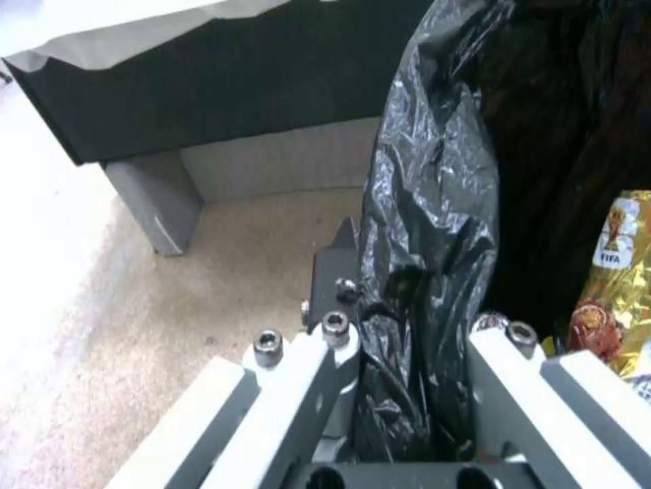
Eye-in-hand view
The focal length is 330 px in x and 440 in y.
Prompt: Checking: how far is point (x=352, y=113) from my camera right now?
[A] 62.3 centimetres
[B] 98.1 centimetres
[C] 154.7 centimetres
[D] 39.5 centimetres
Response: D

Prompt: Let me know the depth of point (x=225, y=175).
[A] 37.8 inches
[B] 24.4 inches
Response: B

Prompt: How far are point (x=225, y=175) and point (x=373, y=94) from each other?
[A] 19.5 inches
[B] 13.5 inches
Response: B

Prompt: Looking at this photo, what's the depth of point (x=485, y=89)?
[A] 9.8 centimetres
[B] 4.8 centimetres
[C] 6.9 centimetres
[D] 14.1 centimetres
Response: D

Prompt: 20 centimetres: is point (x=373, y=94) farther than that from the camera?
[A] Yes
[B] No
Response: A

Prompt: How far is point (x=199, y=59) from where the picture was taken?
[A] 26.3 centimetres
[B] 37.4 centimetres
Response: B

